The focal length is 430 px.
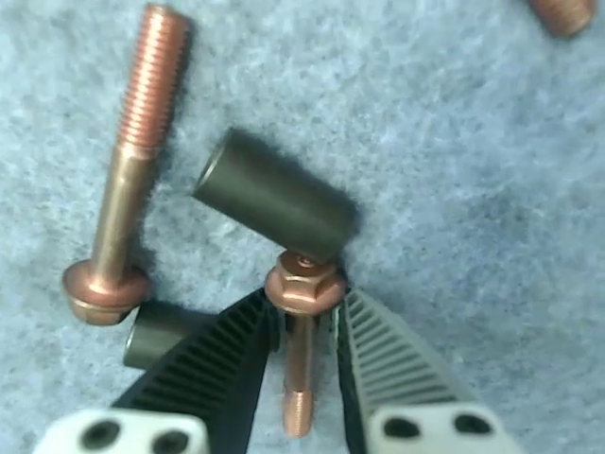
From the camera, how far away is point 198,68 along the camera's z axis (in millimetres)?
91

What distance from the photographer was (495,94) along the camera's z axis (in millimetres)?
94

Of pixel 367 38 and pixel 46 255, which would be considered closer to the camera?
pixel 367 38

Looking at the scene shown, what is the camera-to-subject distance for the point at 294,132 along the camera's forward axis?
98 mm

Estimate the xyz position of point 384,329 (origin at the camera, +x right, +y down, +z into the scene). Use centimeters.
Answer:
(1.9, 2.4, 9.8)

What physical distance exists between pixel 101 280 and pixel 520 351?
12.1 cm

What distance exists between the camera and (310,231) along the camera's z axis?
0.095 m

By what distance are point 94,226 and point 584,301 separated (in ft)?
0.446

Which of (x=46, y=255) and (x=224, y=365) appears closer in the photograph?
(x=224, y=365)

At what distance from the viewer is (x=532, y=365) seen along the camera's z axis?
0.135 meters

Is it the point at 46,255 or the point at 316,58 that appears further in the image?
the point at 46,255

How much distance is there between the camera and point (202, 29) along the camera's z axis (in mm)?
87

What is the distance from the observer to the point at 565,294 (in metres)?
0.120

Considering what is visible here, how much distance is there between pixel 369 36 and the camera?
0.288 feet

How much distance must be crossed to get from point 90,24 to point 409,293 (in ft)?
0.329

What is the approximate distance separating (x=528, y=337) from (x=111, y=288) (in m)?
0.118

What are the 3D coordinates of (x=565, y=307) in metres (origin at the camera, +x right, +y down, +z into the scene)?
(0.075, 0.023, 0.123)

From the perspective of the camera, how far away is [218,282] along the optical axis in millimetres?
119

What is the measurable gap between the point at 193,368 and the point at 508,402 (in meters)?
0.110

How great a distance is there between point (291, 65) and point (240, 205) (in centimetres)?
3.2

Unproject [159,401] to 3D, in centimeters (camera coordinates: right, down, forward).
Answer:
(-2.7, 3.3, 8.2)
